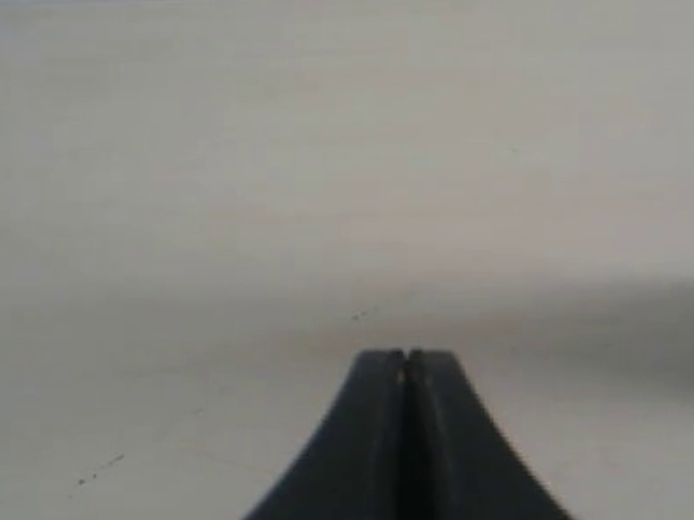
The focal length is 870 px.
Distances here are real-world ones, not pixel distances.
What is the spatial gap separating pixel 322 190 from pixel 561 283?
139 mm

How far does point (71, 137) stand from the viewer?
523mm

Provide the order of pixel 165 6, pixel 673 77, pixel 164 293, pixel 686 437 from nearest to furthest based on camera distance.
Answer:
1. pixel 686 437
2. pixel 164 293
3. pixel 673 77
4. pixel 165 6

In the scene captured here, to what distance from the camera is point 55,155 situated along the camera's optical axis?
1.668 ft

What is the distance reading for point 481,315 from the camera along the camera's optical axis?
382mm

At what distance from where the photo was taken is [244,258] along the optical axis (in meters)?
0.425

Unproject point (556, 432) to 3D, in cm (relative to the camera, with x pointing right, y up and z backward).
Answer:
(7.9, -6.4, -33.1)

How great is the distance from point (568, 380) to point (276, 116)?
0.843 ft

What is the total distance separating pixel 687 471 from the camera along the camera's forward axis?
0.314 metres

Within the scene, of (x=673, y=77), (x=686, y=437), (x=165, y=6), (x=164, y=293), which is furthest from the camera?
(x=165, y=6)

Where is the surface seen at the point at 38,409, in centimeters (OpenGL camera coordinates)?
(-12.1, -5.8, -36.3)

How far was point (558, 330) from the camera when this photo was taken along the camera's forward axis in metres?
0.371

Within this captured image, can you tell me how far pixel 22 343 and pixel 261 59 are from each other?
269 mm

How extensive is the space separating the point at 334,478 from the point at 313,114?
45.3 cm

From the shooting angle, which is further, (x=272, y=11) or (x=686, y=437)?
(x=272, y=11)

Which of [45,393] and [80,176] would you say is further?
[80,176]

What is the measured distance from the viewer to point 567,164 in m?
0.465

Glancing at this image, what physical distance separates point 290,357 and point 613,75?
0.297 meters

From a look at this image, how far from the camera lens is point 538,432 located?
13.07 inches

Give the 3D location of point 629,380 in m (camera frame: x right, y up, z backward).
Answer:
(0.112, -0.048, -0.347)

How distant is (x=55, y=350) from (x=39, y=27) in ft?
1.130

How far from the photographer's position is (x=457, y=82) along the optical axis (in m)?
0.541

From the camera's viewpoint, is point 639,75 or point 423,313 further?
point 639,75
